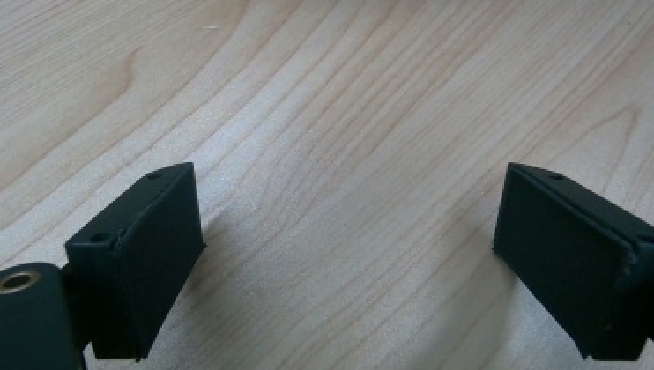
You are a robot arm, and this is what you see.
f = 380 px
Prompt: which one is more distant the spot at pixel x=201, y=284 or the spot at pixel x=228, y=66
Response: spot at pixel x=228, y=66

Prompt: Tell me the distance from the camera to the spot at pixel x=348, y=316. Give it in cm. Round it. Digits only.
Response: 10

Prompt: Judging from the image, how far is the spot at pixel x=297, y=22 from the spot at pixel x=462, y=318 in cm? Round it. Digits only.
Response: 11

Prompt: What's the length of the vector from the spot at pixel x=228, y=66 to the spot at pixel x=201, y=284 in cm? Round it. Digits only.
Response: 7

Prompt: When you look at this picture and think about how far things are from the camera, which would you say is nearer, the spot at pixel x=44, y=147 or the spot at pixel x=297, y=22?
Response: spot at pixel x=44, y=147

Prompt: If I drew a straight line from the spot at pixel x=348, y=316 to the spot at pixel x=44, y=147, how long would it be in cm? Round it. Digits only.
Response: 10

